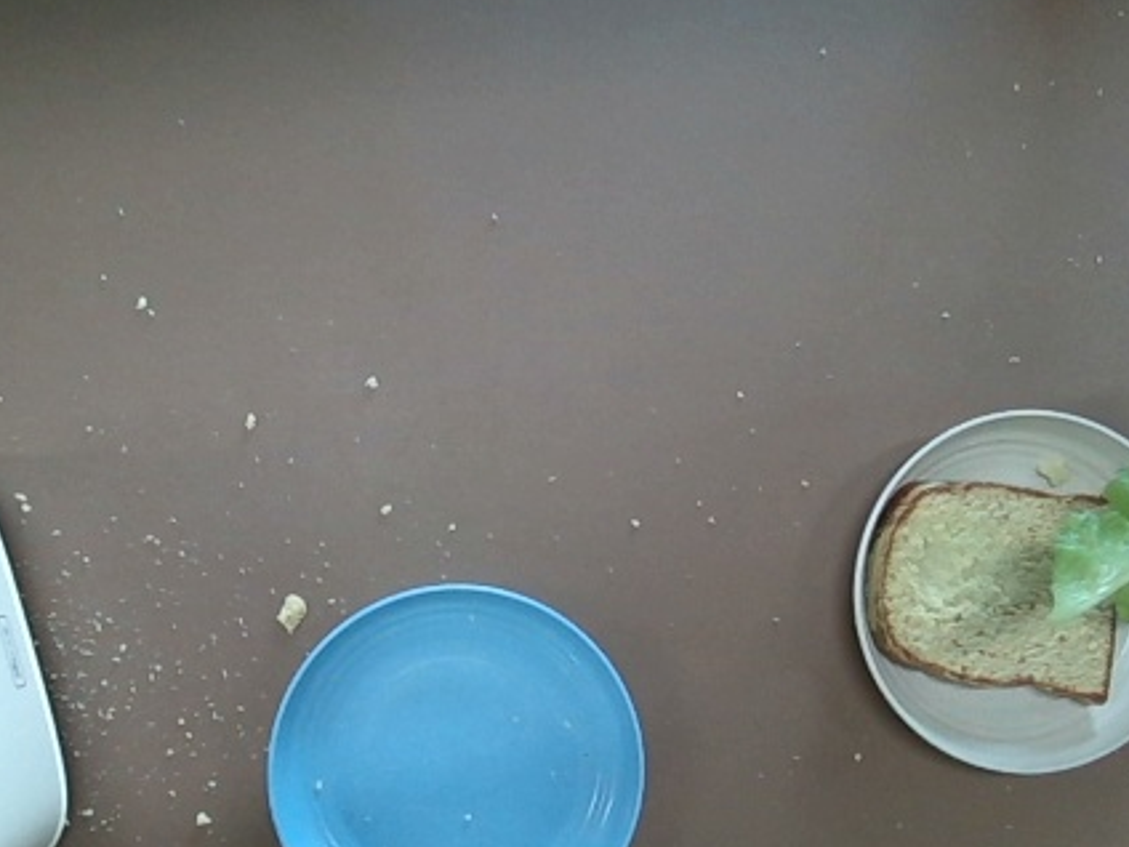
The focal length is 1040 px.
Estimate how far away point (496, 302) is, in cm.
56.5
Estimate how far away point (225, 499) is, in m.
0.56
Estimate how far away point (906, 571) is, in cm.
55.0
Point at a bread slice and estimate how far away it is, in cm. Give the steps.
Location: (962, 552)
Opposite edges: (981, 686), (1007, 485)
Span in the image = √((1007 − 981)² + (686 − 485)²) = 203 px
Actual span ≈ 11.0 cm
Depth = focal length × actual span / span in the image = 1040 × 11.0 / 203 = 56.4 cm
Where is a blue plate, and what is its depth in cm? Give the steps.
Location: (453, 755)
Opposite edges: (270, 772), (643, 772)
Span in the image = 643 − 270 = 373 px
Actual span ≈ 19.7 cm
Depth = focal length × actual span / span in the image = 1040 × 19.7 / 373 = 54.9 cm
